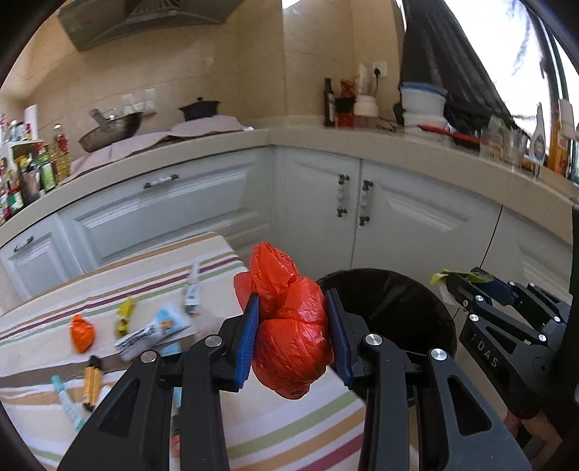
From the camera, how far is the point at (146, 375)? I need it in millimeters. 50 mm or so.
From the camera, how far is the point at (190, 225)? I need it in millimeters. 717 mm or so.
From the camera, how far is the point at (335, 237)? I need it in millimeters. 672 mm or so.
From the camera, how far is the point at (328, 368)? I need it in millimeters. 186 mm or so.
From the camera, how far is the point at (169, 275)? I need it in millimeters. 317 mm or so.
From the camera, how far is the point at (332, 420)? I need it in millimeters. 139 mm or so.
